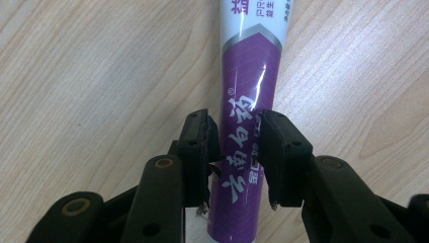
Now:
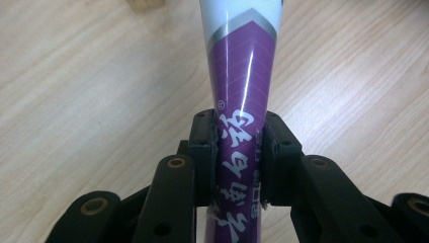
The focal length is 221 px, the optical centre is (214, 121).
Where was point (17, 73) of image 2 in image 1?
out of view
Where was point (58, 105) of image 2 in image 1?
[22, 110]
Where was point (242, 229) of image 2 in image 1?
moved
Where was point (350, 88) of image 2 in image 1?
[409, 30]
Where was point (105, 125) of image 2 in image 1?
[87, 125]
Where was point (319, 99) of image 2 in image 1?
[363, 53]
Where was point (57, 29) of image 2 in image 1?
out of view
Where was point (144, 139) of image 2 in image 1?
[138, 136]
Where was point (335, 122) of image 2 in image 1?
[386, 81]
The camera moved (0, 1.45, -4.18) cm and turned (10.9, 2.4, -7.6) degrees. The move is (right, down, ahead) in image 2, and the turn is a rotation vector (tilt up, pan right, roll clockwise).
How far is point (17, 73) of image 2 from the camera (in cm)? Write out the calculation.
Match in image 1: out of view, so can't triangulate
Estimated depth ~ 16.9 cm
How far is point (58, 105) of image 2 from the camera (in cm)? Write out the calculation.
Match in image 1: (22, 110)
Lens distortion: small
Without the rotation = (22, 110) rotated by (-10.9, -2.4, 7.6) degrees = (6, 125)
Shift in x = 6 - 58 = -52 px
Pixels from centre = 6 - 214 = -208 px
Depth = (focal length * move right - pixels from centre * move ahead) / shift = (221 * 0 - (-208) * (-4.18)) / (-52) = (0 - 869.44) / (-52) = -869.44 / (-52) = 16.7 cm
